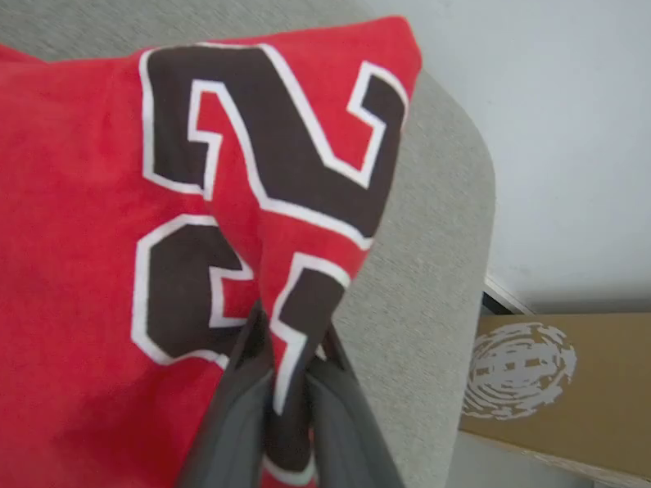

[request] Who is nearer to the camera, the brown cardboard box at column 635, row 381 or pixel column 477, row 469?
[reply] the brown cardboard box at column 635, row 381
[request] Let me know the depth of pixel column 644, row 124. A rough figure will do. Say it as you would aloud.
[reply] forty-three centimetres
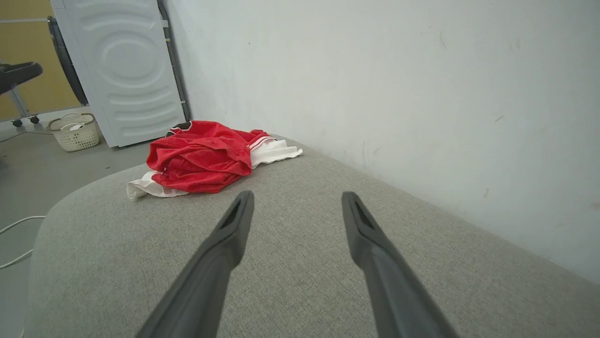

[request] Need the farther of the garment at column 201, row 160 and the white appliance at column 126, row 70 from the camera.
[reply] the white appliance
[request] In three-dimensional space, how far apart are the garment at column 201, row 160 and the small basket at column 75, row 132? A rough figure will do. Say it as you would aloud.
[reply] one hundred seventy-four centimetres
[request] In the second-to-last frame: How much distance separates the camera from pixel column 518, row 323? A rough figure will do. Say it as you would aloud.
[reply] eighty centimetres
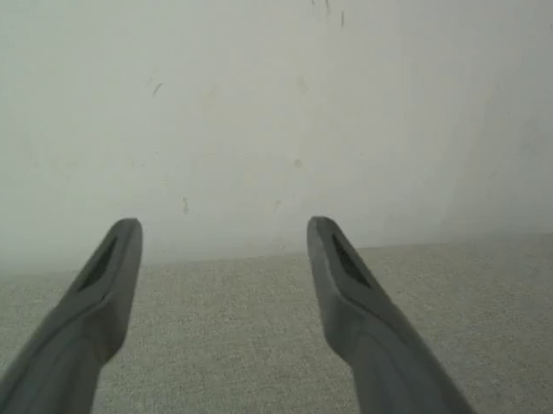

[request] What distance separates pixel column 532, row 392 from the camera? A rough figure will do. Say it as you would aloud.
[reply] twenty-six centimetres
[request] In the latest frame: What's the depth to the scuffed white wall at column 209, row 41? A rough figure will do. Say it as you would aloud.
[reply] thirty-nine centimetres
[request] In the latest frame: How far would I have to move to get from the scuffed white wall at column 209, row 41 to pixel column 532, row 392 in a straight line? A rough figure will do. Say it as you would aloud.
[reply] thirty-six centimetres
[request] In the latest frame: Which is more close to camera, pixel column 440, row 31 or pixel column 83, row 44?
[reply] pixel column 83, row 44
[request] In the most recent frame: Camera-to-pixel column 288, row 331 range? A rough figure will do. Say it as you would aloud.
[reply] twenty-nine centimetres
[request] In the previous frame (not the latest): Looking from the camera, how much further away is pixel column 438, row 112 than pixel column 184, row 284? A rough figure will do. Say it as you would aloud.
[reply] thirty-six centimetres
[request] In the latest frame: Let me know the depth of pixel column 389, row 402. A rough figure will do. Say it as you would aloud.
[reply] seven centimetres
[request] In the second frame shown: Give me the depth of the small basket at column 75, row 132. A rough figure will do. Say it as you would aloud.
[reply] one hundred forty-eight centimetres
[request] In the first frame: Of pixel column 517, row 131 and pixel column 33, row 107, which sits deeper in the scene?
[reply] pixel column 517, row 131
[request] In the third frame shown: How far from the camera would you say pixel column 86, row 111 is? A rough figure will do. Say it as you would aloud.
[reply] thirty-nine centimetres
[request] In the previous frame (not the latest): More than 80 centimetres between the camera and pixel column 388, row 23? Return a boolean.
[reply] false
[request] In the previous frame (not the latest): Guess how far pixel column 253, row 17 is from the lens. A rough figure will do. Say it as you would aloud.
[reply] seventy-six centimetres
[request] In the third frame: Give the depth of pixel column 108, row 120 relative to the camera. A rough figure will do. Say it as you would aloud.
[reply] forty centimetres
